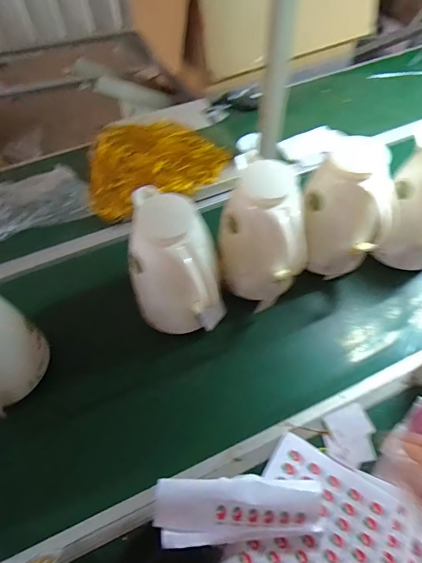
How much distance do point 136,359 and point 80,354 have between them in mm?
101

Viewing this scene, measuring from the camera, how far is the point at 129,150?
2.969 ft

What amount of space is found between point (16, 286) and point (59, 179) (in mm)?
286

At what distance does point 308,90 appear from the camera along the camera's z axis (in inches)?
49.55

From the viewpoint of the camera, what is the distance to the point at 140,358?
2.259 ft

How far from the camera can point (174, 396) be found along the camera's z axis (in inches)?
26.69

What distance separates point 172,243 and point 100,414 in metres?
0.334

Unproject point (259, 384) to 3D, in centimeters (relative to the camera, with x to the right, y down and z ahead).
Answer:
(9.3, 19.5, 70.8)

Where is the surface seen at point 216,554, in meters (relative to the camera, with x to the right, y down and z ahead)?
(0.007, 0.378, 0.517)

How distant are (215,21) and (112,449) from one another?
3.465 ft

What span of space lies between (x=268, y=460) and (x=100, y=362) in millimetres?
334

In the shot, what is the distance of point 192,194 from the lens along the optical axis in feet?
2.763

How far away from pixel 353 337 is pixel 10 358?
24.01 inches

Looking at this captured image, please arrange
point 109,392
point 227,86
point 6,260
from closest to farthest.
point 109,392 < point 6,260 < point 227,86

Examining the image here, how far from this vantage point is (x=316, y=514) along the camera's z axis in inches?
20.68

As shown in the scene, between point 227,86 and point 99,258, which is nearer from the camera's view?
point 99,258

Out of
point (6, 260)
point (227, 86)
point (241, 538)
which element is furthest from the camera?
point (227, 86)

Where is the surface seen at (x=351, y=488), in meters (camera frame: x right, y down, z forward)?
(0.215, 0.317, 0.572)

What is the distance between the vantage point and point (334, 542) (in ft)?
1.734

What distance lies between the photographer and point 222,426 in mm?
678

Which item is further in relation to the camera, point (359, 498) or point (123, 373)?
point (123, 373)

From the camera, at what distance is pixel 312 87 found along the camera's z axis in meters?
1.266

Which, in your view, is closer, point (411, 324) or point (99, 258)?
point (411, 324)
